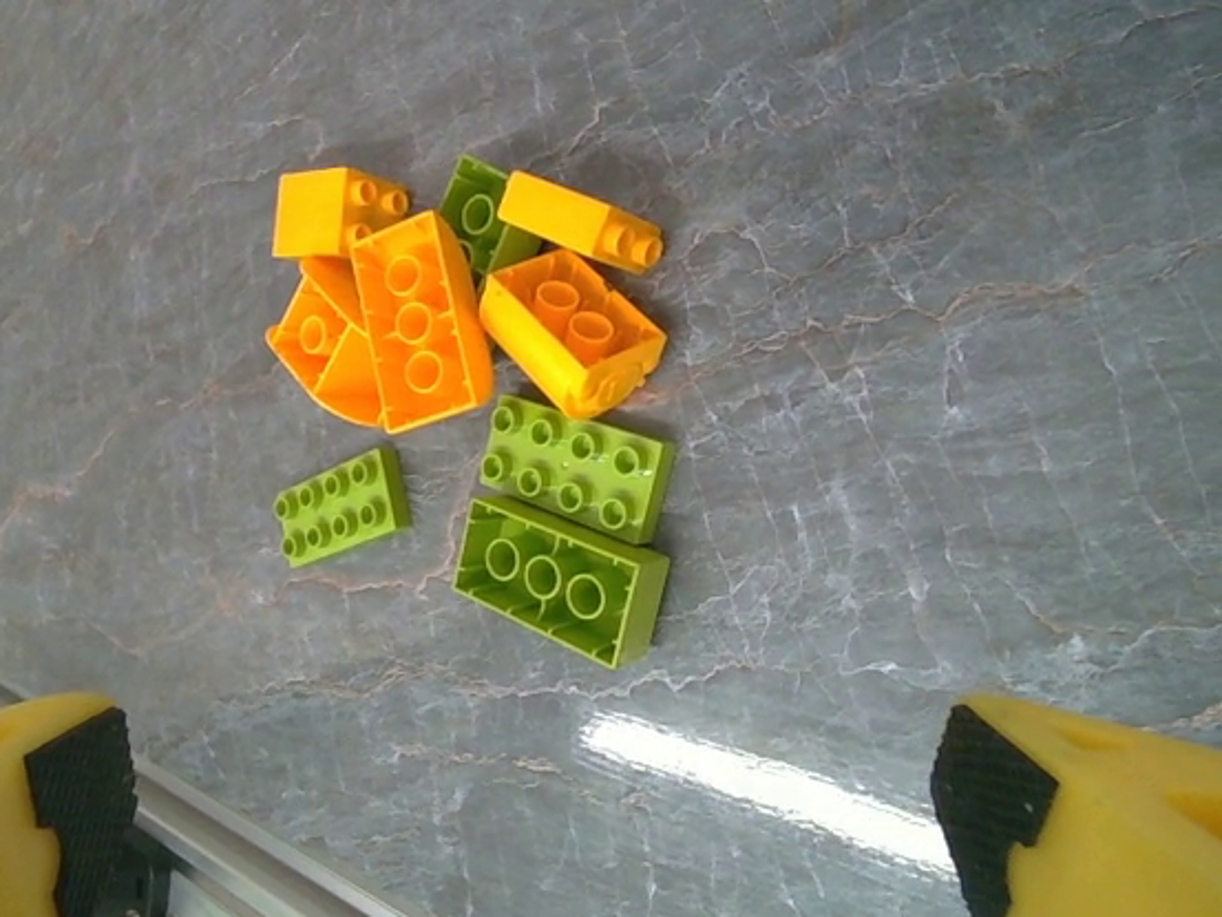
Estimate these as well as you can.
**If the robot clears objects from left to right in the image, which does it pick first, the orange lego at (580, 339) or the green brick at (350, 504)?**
the green brick

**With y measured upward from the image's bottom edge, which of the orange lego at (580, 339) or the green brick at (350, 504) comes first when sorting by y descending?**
the orange lego

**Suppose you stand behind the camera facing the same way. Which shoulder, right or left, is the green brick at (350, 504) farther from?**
right

